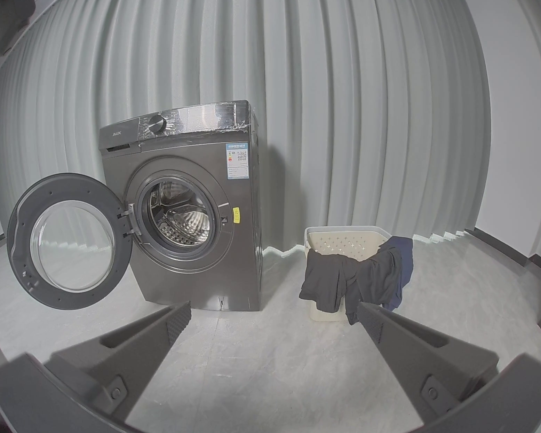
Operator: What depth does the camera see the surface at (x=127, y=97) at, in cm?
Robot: 84 cm.
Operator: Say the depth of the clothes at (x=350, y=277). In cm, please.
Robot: The camera is 55 cm from the clothes at (x=350, y=277).
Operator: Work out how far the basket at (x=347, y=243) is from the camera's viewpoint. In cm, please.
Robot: Close to 83 cm.
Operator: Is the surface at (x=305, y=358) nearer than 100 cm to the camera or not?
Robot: yes
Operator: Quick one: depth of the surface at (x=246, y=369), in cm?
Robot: I'd say 52 cm.
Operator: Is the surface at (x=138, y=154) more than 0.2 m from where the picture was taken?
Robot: yes
